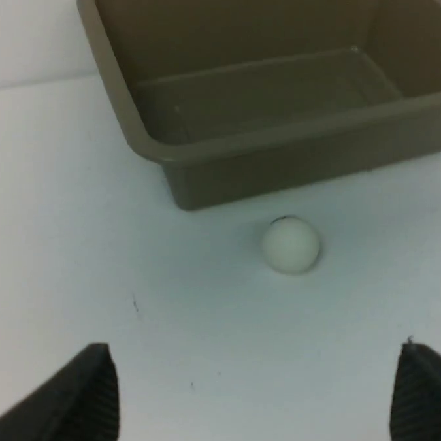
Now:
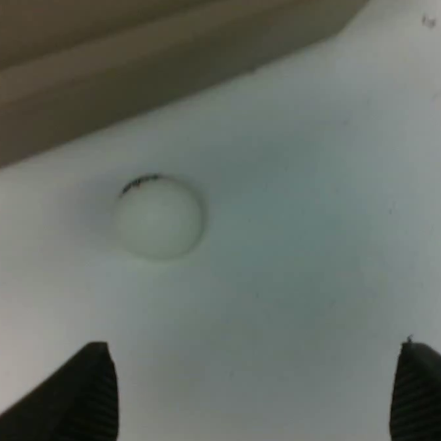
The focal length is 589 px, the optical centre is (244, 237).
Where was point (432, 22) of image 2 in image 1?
out of view
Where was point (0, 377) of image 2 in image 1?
[178, 322]
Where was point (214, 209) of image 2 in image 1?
[327, 251]
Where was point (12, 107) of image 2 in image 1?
[215, 158]
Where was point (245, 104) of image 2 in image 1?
[360, 190]
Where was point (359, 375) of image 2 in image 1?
hidden
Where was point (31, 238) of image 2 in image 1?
[207, 250]
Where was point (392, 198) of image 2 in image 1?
out of view
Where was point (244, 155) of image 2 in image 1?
[354, 221]
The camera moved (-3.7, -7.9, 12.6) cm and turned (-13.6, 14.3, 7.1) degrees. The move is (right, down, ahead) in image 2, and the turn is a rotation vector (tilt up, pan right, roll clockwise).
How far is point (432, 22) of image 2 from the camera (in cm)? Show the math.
Match in image 1: out of view, so can't triangulate
Depth ~ 41.7 cm
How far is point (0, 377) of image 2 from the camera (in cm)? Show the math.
Match in image 1: (178, 322)
Lens distortion: small
Without the rotation = (178, 322) rotated by (13.6, -14.3, -7.1) degrees = (25, 199)
Shift in y = 199 - 377 = -178 px
Pixels from centre = 199 - 237 = -38 px
Depth = (focal length * move down - pixels from centre * move ahead) / shift = (589 * (-7.9) - (-38) * 12.6) / (-178) = (-4653.1 - (-478.8)) / (-178) = -4174.3 / (-178) = 23.5 cm
